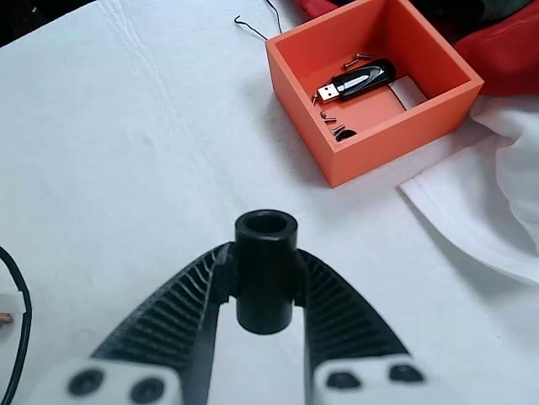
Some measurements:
If you measured the black sleeve with a tape, what would you get along its longest side? Tell me briefly.
At its longest, the black sleeve measures roughly 4.5 centimetres.
checking depth order, the USB stick or the black sleeve nearer the camera? Use a full sentence.
Of the USB stick and the black sleeve, the shallower in depth is the black sleeve.
Determine the physical width of the black sleeve. Tell me briefly.
The true width of the black sleeve is 2.5 centimetres.
